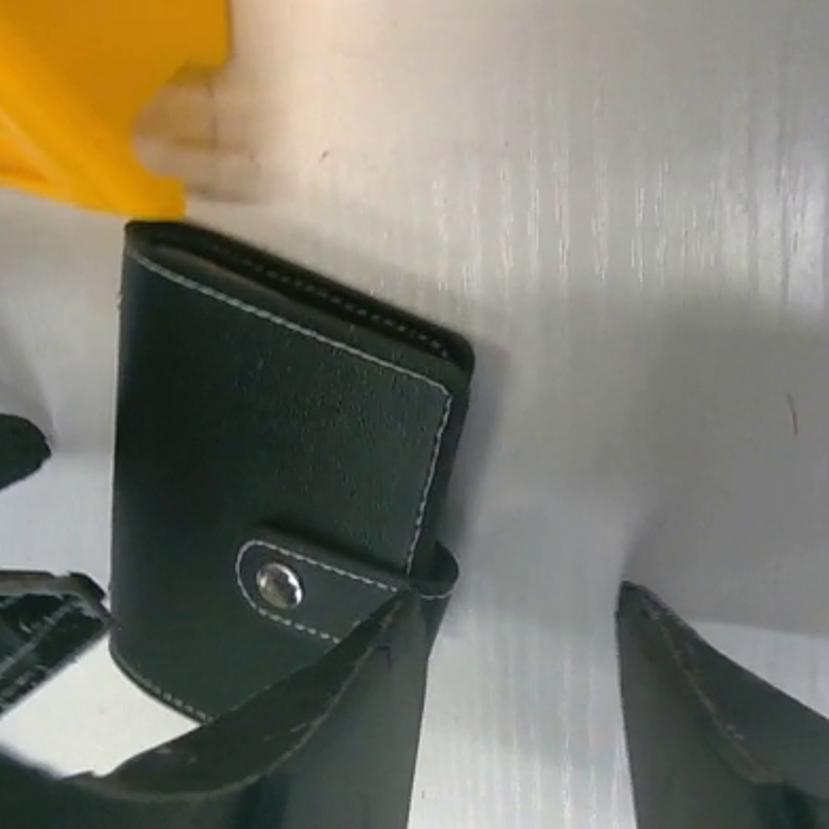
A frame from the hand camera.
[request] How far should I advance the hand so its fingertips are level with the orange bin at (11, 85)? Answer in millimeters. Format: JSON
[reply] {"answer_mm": 28}
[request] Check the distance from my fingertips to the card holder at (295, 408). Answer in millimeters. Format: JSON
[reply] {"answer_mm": 54}
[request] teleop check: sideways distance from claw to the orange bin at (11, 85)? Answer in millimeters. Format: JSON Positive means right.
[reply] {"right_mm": -66}
